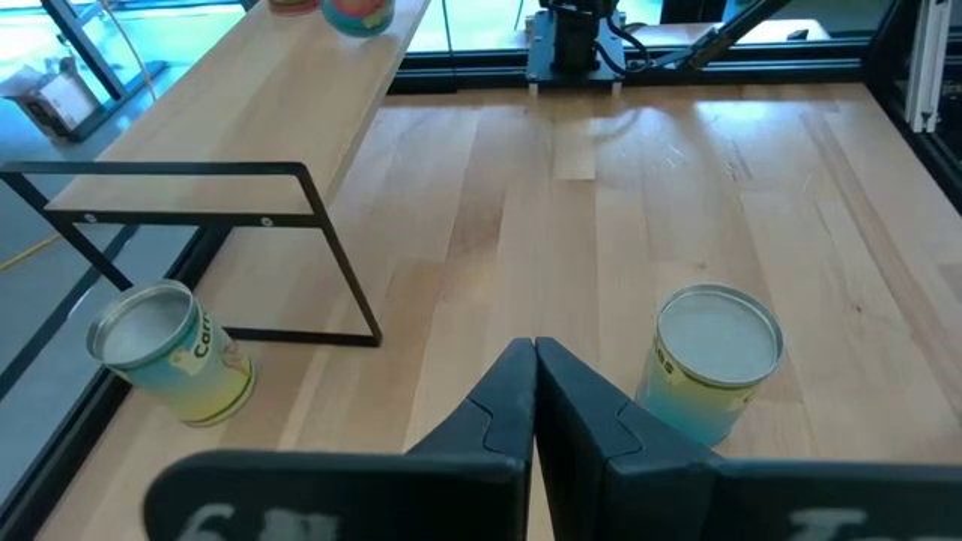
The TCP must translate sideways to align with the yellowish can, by 0.216 m to the left.
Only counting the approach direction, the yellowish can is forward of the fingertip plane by 0.174 m.
